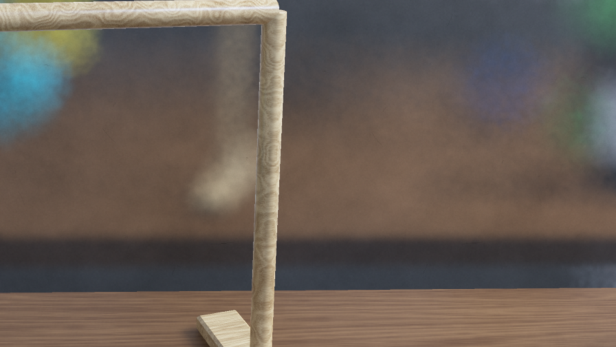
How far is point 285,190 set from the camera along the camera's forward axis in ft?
2.549

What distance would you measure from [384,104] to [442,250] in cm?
14.0

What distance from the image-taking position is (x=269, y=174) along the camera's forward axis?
56.2cm

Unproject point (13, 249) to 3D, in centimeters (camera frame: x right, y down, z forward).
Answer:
(-23.5, 6.1, 76.4)

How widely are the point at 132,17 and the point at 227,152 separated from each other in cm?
27.2

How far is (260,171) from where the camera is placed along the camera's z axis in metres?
0.562

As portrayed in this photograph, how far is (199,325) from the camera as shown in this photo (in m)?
0.667

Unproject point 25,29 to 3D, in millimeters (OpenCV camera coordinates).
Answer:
(-141, -72, 478)

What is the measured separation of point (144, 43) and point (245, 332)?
0.234 meters

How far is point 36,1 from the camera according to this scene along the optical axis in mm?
704

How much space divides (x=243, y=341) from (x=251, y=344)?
0.039 metres

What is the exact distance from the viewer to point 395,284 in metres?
0.817

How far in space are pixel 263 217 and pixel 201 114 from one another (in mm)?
199

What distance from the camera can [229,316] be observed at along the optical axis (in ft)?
2.206

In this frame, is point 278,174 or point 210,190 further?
point 210,190

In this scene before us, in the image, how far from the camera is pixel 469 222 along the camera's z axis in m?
0.807

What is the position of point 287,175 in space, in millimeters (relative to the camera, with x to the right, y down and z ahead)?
(-17, 2, 773)

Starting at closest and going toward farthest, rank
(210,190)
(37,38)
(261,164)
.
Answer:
1. (261,164)
2. (37,38)
3. (210,190)

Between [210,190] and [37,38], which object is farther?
[210,190]

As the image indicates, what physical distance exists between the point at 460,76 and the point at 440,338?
0.699 feet

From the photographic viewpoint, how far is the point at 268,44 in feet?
1.763

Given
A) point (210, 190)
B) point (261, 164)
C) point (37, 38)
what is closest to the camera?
point (261, 164)

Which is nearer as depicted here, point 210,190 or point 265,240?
point 265,240
